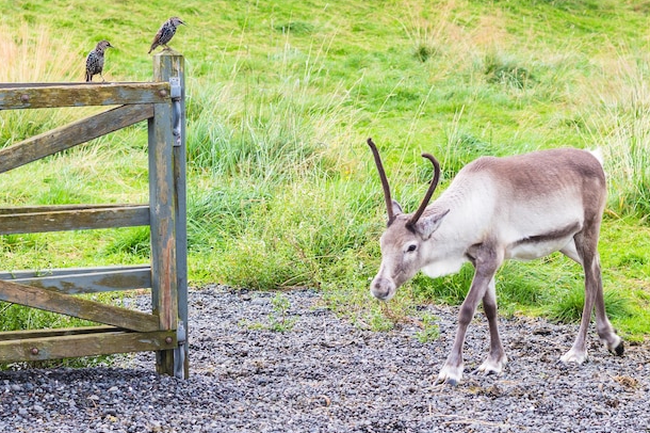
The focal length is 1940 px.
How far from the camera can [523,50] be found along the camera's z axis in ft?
112

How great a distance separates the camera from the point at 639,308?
14.9m

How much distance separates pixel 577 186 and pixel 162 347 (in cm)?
328

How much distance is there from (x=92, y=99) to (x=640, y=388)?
3.77 m

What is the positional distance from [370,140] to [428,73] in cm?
1991

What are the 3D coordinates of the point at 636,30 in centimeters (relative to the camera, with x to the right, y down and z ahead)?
(648, -387, 4024)

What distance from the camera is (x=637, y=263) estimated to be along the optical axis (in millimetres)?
17105

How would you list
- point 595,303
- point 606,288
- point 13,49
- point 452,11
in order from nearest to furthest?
point 595,303
point 606,288
point 13,49
point 452,11

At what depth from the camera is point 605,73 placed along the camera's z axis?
28.0 meters

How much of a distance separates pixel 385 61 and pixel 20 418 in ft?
78.8

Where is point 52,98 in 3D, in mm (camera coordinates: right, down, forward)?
(-1335, -577, 9494)

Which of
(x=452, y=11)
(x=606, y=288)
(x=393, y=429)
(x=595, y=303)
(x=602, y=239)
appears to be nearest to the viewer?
(x=393, y=429)

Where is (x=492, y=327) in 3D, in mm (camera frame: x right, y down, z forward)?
(1026, 681, 11835)

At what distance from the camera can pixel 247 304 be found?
580 inches

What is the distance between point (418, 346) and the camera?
41.9 ft

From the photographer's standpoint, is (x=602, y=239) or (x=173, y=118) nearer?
(x=173, y=118)

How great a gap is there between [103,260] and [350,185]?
2.51 m

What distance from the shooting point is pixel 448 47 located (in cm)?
3299

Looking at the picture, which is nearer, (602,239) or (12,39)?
(602,239)

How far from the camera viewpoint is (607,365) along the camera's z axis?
1232 cm

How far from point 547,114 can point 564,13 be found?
50.3 feet

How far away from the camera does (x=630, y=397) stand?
429 inches
